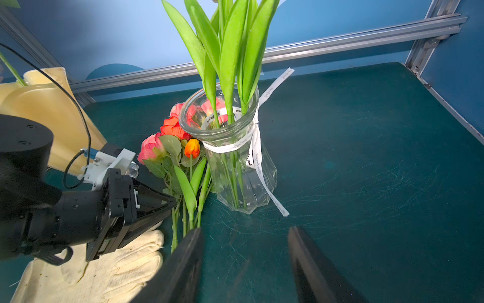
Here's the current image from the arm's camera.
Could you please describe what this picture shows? A glass vase with green leaves and a white ribbon stands on a dark green surface beside some pink, red and orange flowers, with a black robot arm at the left.
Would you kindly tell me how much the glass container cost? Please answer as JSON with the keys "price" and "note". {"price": null, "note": "I'm sorry, but the price can't be told from the photo."}
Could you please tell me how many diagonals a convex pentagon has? A convex pentagon has five diagonals.
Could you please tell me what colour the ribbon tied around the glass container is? It is white.
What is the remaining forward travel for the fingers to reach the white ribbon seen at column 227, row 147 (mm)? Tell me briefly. 113 millimetres along the approach axis.
